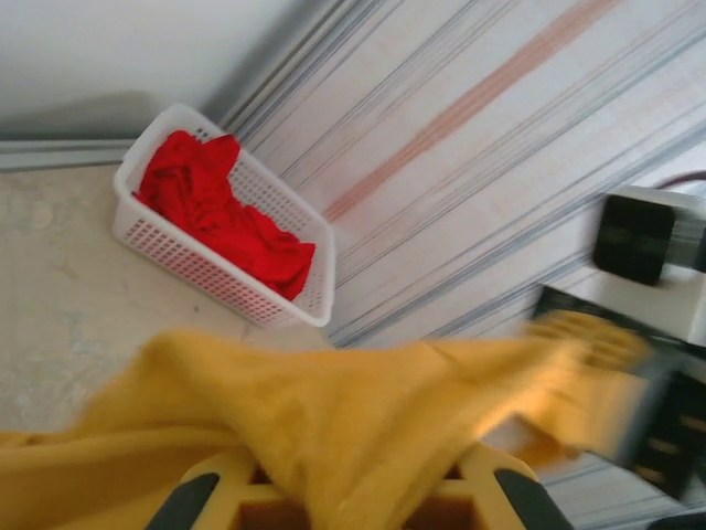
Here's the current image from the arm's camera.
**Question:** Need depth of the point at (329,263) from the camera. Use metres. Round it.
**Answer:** 0.75 m

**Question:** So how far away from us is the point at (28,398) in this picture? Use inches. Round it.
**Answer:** 16 in

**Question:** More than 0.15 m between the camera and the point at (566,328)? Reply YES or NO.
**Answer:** YES

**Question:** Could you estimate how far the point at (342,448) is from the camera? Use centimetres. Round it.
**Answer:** 7 cm

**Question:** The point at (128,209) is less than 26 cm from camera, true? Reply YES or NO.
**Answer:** NO

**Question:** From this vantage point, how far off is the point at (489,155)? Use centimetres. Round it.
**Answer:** 68 cm

